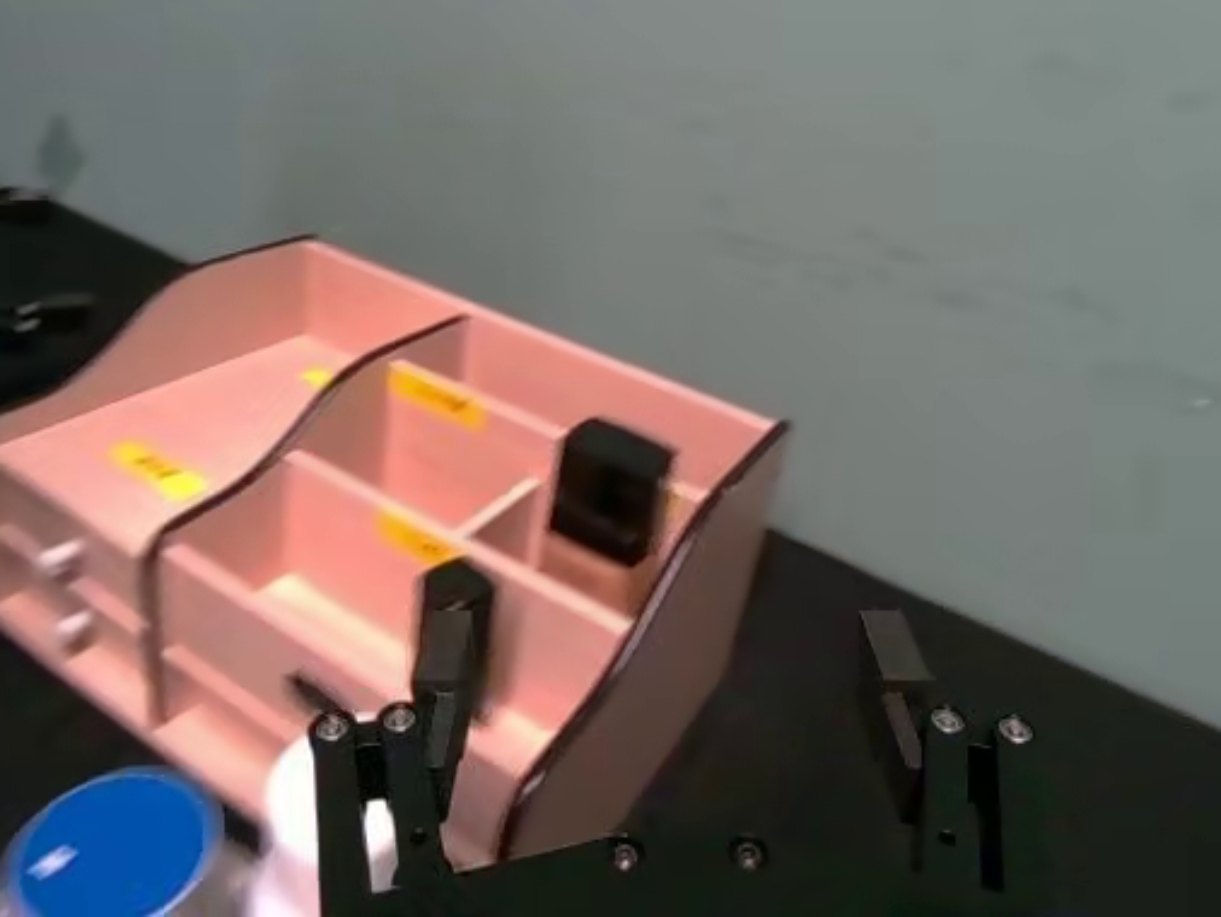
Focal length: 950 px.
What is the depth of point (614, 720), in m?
0.31
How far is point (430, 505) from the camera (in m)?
0.43
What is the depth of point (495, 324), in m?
0.45
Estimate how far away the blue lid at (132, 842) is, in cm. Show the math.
True size ≈ 5.7 cm
Edge pixels: (10, 842), (220, 842)
Size in the image = 220 - 10 = 210 px
Distance = focal length × true size / size in the image = 950 × 5.7 / 210 = 25.8 cm
